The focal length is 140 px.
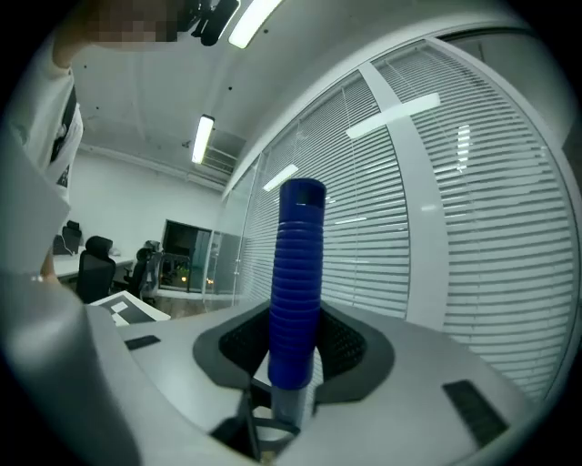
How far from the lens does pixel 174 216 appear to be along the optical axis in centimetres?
285.8

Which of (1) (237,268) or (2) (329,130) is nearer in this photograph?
(2) (329,130)

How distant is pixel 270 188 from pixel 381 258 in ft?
2.92

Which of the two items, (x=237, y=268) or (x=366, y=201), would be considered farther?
(x=237, y=268)

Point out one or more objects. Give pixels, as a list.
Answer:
- blue grip (297, 273)

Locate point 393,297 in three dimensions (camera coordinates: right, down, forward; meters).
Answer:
(0.256, 0.165, 0.288)

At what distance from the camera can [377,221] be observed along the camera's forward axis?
36.7cm

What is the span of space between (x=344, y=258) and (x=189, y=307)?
3.58 meters

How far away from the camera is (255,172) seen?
55.94 inches

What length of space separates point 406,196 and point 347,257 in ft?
0.82

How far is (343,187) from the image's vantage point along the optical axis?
49.2 centimetres

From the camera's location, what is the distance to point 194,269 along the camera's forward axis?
3316mm

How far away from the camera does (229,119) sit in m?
2.09

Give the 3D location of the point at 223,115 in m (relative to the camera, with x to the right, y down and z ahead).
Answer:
(-1.359, -2.272, 1.967)

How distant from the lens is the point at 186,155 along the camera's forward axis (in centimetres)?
268.7

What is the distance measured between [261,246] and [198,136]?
84.87 inches

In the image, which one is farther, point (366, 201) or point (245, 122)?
point (245, 122)

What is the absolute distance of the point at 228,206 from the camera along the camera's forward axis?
2283 mm
